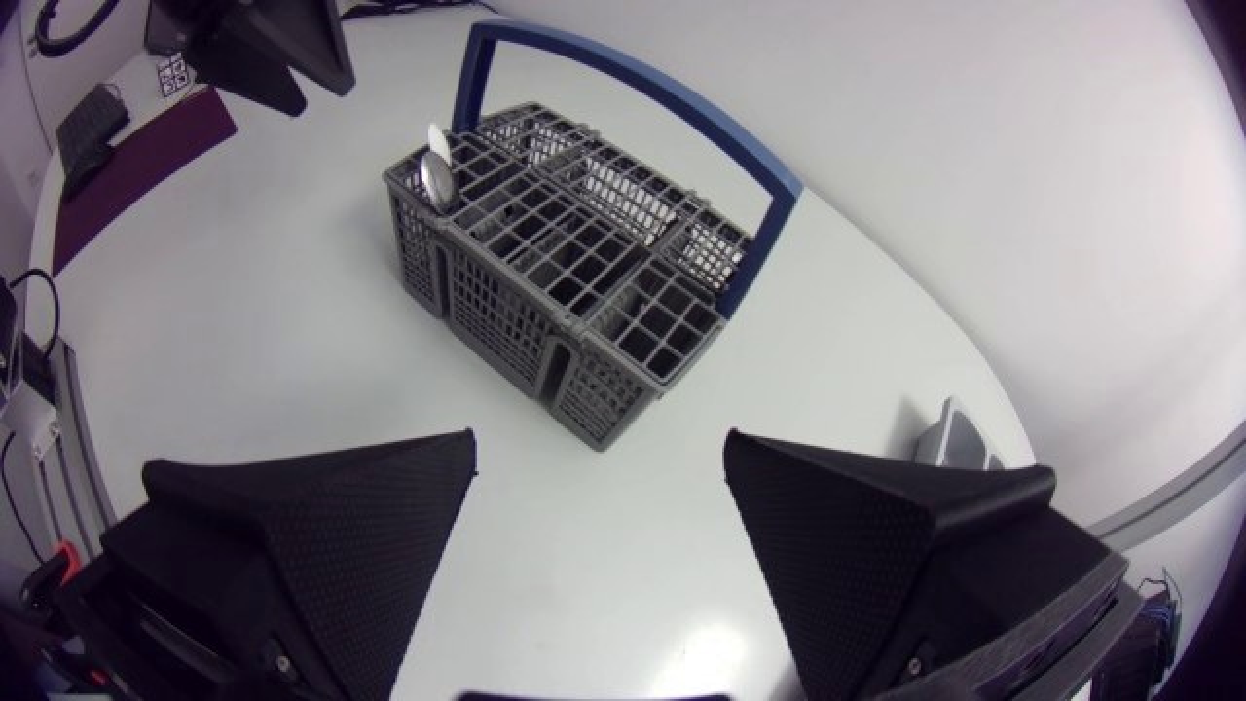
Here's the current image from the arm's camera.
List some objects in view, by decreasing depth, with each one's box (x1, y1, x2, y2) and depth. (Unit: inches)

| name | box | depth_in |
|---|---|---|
| gray metal object | [913, 397, 1005, 471] | 14.8 |
| gray metal object | [385, 103, 750, 450] | 9.8 |
| gray metal object | [419, 150, 459, 214] | 8.7 |

